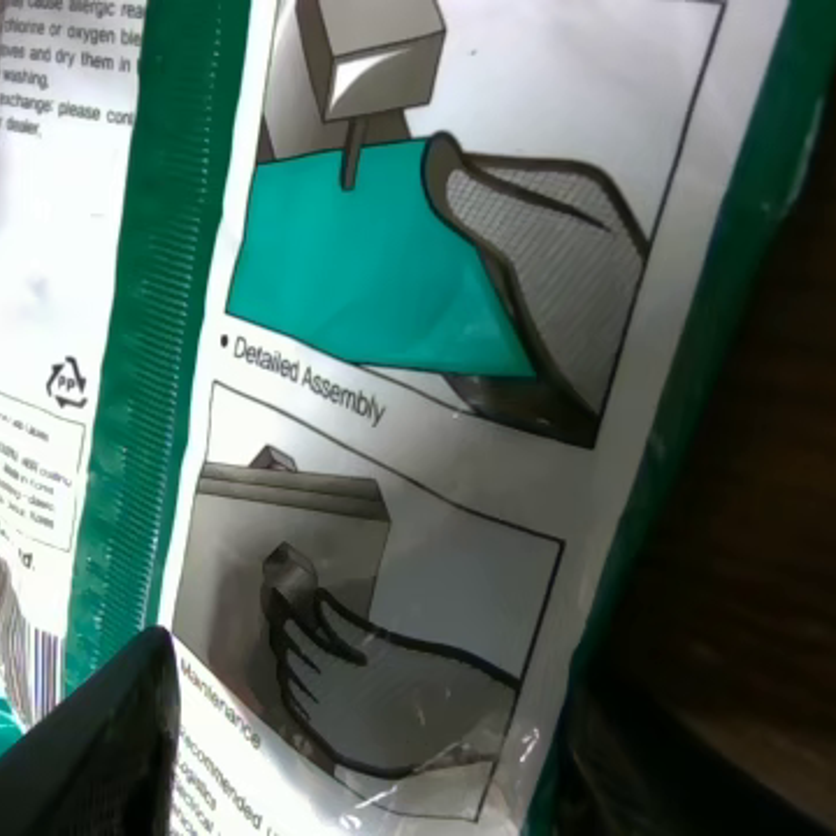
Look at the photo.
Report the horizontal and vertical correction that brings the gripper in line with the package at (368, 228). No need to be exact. 0 centimetres right; 6 centimetres up
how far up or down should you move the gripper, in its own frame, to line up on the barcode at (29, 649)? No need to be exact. 2 centimetres down
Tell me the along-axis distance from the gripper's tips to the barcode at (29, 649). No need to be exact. 3 centimetres
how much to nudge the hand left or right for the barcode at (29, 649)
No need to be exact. 5 centimetres left
